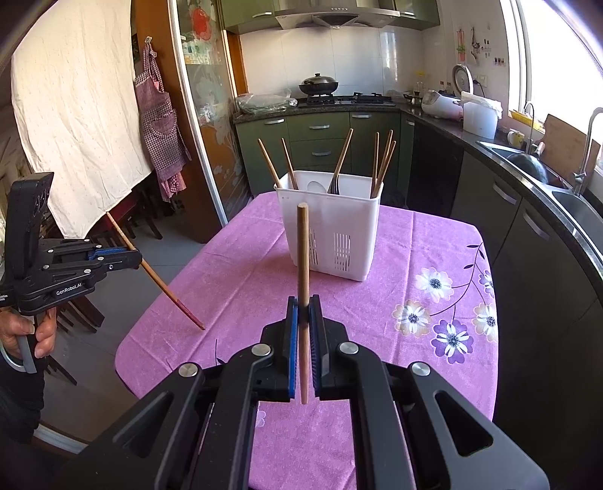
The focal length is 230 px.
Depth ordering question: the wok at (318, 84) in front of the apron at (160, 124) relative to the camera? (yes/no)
no
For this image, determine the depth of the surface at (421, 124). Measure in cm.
Depth: 110.9 cm.
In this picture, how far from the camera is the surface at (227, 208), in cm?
Around 157.0 cm.
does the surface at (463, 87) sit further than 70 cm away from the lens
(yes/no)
yes
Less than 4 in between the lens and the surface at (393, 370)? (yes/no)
yes
